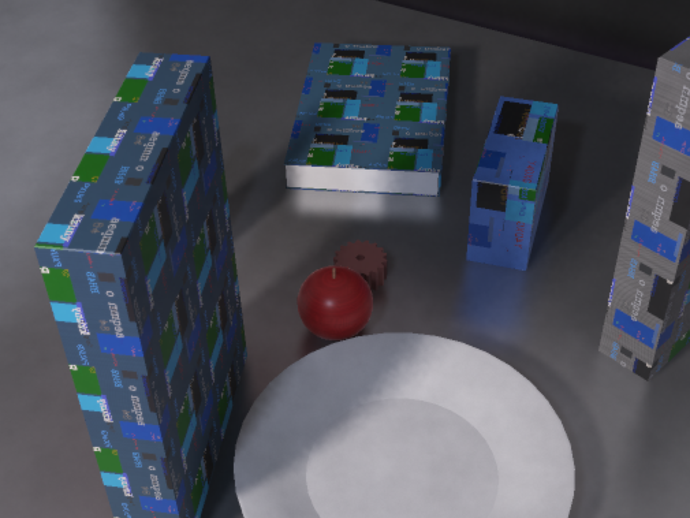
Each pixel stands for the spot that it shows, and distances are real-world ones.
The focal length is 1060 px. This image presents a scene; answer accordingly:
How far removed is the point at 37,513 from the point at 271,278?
308mm

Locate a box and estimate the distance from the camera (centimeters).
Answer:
[511, 182], 94.5 centimeters

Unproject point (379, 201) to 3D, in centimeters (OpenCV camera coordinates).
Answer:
(3.5, -5.8, 108.3)

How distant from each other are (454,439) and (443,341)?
90 mm

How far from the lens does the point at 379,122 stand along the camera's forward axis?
112.8cm

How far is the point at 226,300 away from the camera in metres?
0.83

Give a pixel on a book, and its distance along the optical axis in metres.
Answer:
(370, 120), 1.130 metres

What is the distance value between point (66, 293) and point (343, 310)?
1.107ft

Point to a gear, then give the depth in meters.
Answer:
(364,261), 0.984 meters

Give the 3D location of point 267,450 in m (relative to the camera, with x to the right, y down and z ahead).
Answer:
(-0.061, 0.151, 0.839)

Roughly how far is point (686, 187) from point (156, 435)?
16.08 inches

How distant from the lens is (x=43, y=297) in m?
0.99

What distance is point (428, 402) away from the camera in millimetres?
886

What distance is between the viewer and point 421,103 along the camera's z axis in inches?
45.35

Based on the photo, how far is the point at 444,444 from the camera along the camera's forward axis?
854mm

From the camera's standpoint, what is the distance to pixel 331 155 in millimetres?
1088

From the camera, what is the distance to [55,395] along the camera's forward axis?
0.90m
